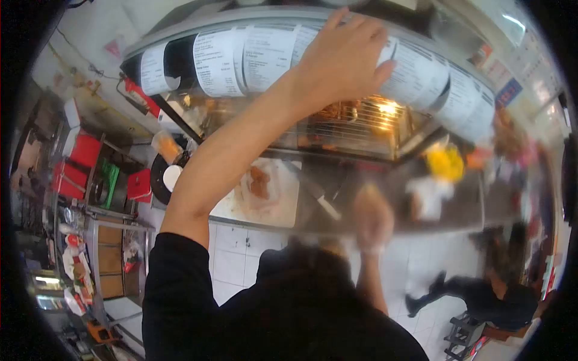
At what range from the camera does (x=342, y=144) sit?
0.71 m

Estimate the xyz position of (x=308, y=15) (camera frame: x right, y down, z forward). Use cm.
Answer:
(2.2, -25.3, 20.1)

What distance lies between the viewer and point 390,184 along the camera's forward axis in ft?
2.43

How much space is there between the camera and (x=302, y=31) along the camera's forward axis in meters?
0.21

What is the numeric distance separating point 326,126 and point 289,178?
27.5 cm

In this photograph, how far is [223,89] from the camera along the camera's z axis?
0.947 ft

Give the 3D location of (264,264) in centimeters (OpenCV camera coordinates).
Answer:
(-11.2, 32.7, 65.5)

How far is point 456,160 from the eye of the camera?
72.5 cm

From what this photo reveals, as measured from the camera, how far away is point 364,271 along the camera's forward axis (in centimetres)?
35.4

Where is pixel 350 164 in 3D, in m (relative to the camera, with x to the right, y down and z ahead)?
(0.230, -0.061, 0.739)

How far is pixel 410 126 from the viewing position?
23.06 inches

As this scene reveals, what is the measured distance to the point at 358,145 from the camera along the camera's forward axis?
2.310ft

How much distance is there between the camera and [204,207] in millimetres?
224
